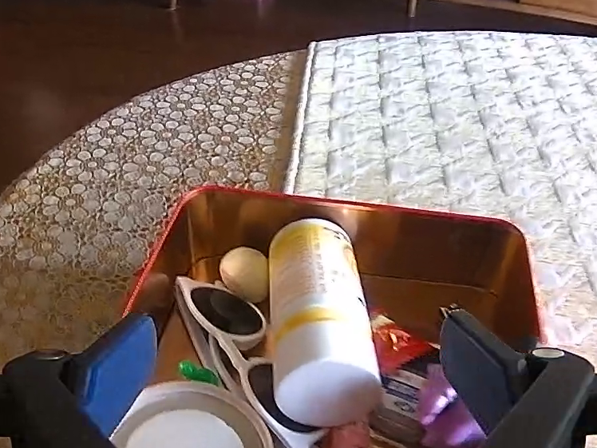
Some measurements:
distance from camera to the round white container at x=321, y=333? approximately 0.240 meters
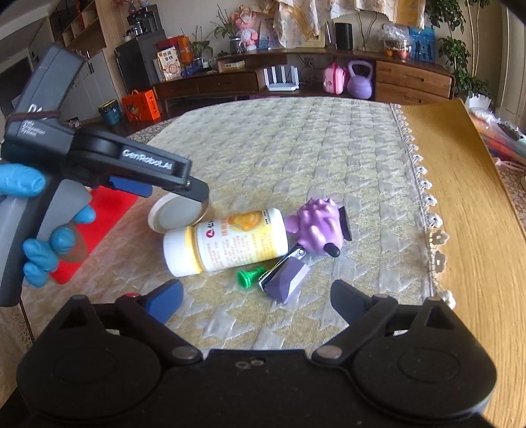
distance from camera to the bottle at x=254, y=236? approximately 0.201 meters
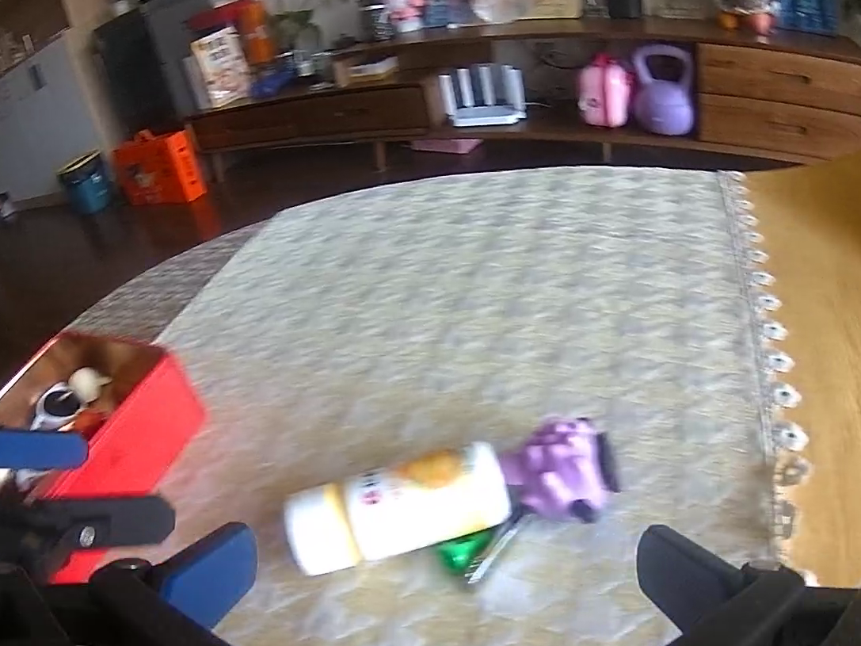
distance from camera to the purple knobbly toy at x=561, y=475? approximately 0.276 meters
